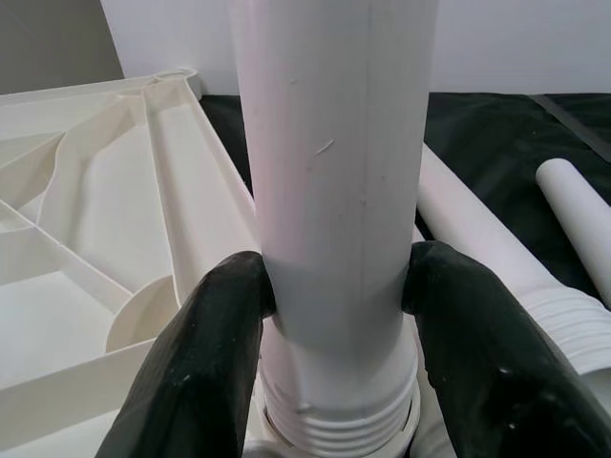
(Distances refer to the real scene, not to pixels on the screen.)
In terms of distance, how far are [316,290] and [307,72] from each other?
1.68 inches

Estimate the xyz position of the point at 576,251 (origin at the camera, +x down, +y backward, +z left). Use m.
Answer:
(0.015, -0.213, -0.152)

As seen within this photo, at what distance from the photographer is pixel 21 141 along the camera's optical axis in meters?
0.367

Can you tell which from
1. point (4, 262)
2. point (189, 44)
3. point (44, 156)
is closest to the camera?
point (4, 262)

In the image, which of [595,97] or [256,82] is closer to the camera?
[256,82]

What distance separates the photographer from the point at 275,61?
64mm

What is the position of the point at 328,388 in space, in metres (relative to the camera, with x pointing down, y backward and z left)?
(0.040, -0.092, -0.006)

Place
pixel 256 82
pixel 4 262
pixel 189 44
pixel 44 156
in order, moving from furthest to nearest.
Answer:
1. pixel 189 44
2. pixel 44 156
3. pixel 4 262
4. pixel 256 82

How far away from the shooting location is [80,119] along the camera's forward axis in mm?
390

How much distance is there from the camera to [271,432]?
103 millimetres

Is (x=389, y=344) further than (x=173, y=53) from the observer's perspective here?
No

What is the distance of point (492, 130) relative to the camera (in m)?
0.395

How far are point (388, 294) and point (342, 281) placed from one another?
12 mm

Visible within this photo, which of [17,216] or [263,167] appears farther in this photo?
[17,216]

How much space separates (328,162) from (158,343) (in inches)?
1.66

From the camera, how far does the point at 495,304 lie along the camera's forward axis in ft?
0.219

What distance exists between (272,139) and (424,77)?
0.030m

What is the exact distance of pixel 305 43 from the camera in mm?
61

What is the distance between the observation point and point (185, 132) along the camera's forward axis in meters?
0.349

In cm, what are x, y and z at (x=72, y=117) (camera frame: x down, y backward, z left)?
(-10.9, -39.0, 23.7)

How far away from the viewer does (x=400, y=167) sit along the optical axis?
72mm

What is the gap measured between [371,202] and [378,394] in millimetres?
51
